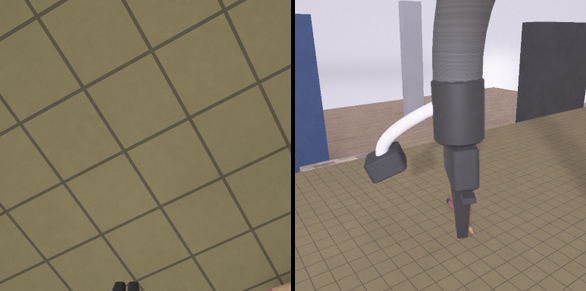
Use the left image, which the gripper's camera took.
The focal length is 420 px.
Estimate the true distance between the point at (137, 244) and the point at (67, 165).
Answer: ~36 millimeters
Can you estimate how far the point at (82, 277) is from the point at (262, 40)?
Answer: ~100 millimeters
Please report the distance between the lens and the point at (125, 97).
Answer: ~122 millimeters
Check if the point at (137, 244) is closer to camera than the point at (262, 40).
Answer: no
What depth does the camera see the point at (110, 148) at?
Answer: ~129 millimeters
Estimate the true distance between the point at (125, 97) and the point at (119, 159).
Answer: ~20 millimeters
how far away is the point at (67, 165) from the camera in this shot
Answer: ~132 millimeters
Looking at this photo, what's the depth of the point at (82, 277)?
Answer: ~149 millimeters
